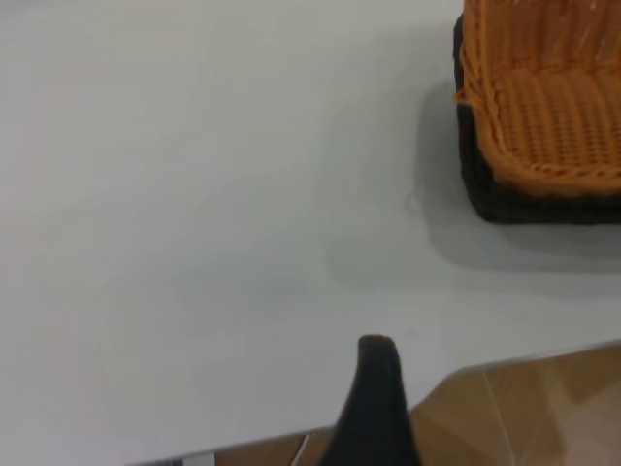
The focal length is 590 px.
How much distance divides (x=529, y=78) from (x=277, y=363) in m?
0.340

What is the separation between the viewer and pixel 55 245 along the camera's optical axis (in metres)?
0.521

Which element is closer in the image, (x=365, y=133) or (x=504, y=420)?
(x=365, y=133)

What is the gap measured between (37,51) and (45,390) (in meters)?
0.355

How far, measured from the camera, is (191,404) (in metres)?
0.461

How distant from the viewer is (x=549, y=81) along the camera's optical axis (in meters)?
0.543

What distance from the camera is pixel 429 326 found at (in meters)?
0.488

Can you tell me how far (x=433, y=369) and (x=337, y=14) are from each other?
0.392 m

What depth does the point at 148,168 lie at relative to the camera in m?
0.556

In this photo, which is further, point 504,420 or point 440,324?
point 504,420

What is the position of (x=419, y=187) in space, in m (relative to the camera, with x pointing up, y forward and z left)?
(0.048, 0.546, -0.094)

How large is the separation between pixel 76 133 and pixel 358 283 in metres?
0.308

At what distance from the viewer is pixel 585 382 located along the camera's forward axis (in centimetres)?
121.7

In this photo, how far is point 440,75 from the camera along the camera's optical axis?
1.982 feet

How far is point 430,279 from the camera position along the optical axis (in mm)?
507

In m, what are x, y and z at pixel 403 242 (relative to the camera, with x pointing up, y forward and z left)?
(-0.002, 0.522, -0.076)

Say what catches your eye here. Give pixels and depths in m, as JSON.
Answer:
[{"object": "brown basket", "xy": [553, 106], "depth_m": 0.529}, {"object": "black basket", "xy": [543, 204], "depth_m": 0.454}]

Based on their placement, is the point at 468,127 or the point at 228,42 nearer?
the point at 468,127
